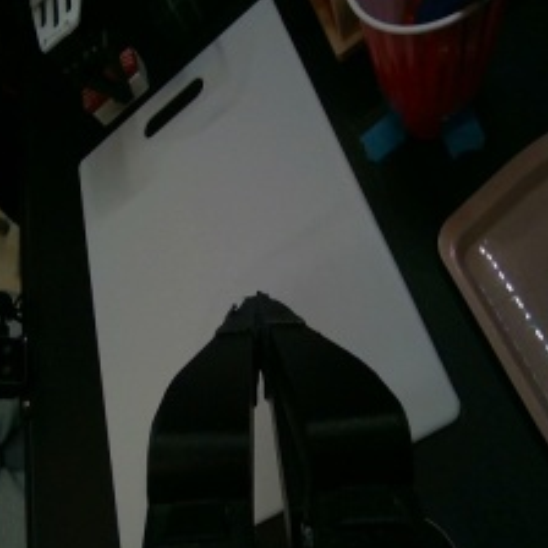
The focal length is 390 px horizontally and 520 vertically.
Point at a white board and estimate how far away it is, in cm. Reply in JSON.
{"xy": [248, 189], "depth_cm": 35.0}
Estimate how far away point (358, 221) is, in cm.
29.6
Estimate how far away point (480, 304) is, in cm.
23.8
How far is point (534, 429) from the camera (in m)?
0.218
